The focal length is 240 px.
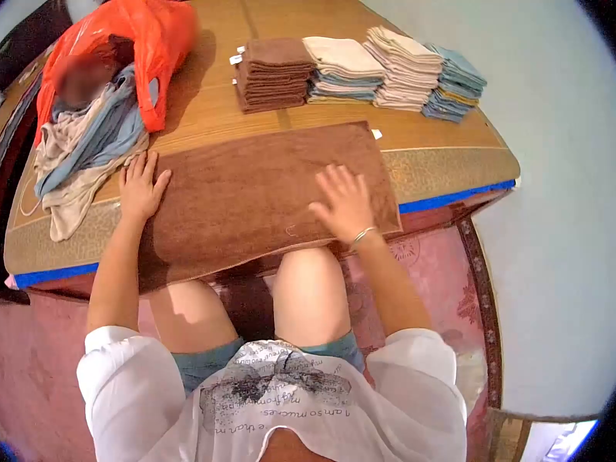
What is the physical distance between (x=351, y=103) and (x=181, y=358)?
2.251 feet

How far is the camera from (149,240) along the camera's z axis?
1.194 feet

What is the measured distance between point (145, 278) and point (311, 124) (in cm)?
47.6

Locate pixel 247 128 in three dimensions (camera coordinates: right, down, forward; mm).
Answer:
(-127, -219, 457)

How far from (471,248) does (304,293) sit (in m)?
0.96

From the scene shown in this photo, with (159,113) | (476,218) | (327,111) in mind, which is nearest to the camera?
(159,113)

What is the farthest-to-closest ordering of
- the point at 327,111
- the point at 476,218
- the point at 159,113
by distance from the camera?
the point at 476,218
the point at 327,111
the point at 159,113

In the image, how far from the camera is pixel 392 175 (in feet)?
1.61

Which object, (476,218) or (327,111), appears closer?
(327,111)

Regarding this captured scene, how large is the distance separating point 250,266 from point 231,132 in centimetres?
50.0

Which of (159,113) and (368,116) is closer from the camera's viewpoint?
(159,113)

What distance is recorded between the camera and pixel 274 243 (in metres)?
0.43

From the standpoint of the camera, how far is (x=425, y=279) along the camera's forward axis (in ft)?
3.07

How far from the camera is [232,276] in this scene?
0.80 meters

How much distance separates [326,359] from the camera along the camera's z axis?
392 millimetres

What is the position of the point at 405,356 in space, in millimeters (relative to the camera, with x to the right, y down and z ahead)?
(143, 181, 286)

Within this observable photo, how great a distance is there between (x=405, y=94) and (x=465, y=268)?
0.87 m

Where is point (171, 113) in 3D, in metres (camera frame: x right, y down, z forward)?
(-0.312, -0.272, 0.430)

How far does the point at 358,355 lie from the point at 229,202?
42.4 cm

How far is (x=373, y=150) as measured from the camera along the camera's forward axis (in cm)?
49.7

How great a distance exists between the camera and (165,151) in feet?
1.33

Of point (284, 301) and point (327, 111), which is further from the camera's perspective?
point (327, 111)

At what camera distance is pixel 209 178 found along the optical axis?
409 mm
